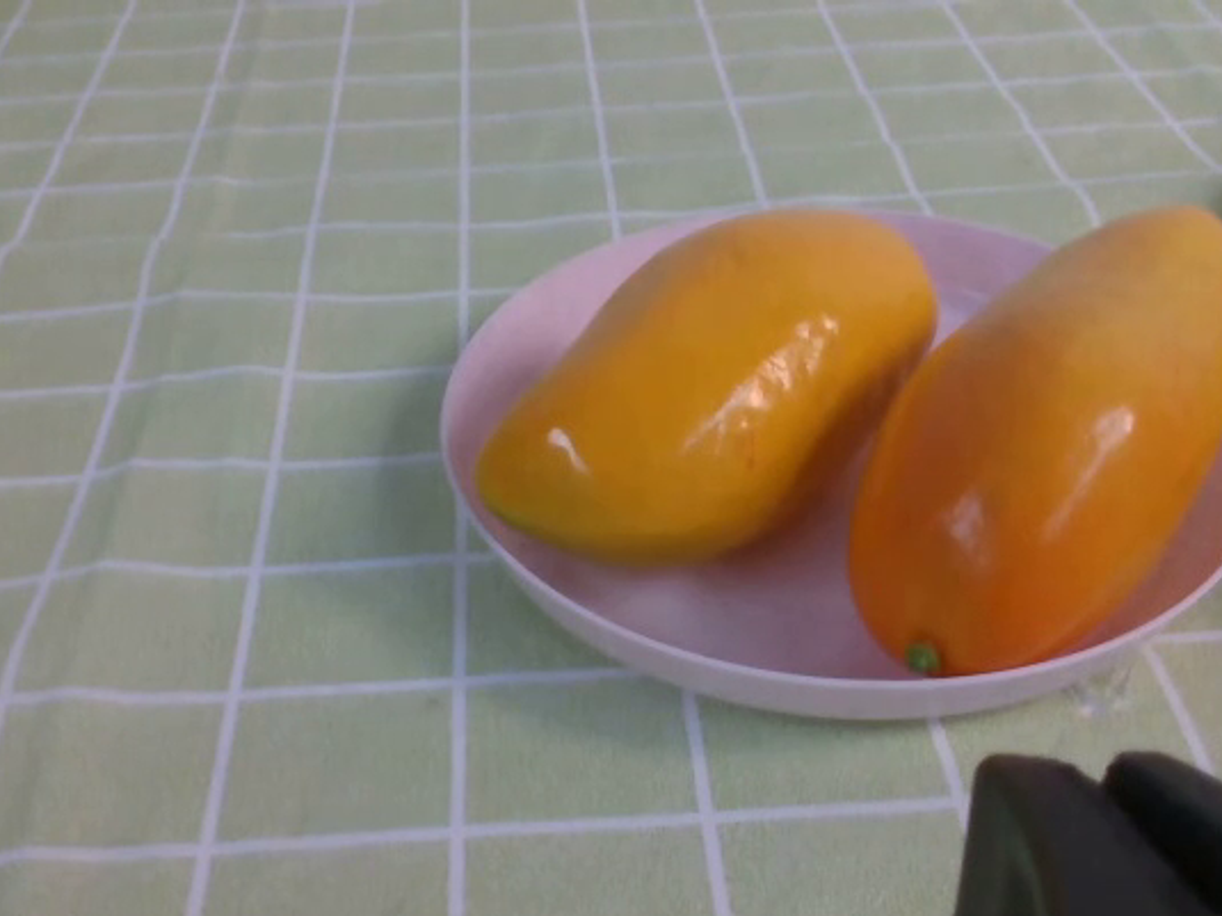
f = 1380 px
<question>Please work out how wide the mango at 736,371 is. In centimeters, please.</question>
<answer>6.2 centimeters</answer>
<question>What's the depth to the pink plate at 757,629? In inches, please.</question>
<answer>11.4 inches</answer>
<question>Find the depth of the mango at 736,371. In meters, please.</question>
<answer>0.277 meters</answer>
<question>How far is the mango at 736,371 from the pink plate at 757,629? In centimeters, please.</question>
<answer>5.4 centimeters</answer>
